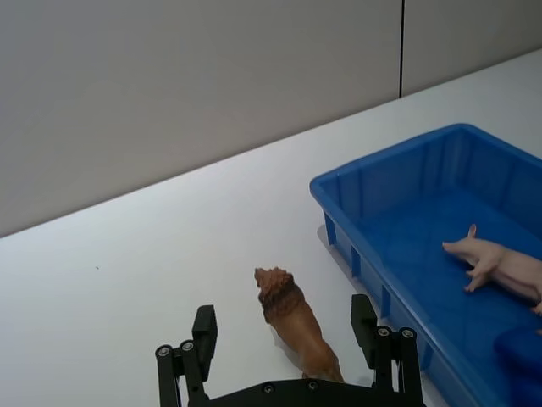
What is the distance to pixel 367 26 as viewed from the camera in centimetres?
47.5

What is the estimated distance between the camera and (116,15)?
0.37m

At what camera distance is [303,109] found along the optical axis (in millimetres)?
514

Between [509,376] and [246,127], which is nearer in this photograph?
[509,376]

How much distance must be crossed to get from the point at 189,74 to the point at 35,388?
36.7cm

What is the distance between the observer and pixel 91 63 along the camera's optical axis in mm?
389

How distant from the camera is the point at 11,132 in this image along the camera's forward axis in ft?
1.30

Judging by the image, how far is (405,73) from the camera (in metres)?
0.54

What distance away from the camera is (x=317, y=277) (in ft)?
1.02

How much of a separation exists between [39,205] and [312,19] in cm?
45.0

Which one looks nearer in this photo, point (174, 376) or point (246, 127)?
point (174, 376)

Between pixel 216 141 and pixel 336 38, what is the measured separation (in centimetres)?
22.5

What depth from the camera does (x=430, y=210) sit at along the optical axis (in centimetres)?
34.1

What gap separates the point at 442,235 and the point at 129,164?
1.315ft

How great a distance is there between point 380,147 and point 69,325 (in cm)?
41.4

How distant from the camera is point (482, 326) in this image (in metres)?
0.24

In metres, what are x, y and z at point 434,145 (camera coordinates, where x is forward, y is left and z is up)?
(0.326, -0.160, 0.052)

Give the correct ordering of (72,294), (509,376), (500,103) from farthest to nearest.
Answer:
(500,103)
(72,294)
(509,376)

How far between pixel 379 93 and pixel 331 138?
132mm

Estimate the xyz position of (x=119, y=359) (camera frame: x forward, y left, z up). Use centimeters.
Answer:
(28.4, 13.1, -13.8)

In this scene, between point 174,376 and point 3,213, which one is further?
point 3,213

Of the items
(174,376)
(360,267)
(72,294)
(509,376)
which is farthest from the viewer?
(72,294)

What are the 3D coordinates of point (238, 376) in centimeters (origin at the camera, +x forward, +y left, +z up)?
(25.6, 2.6, -13.7)
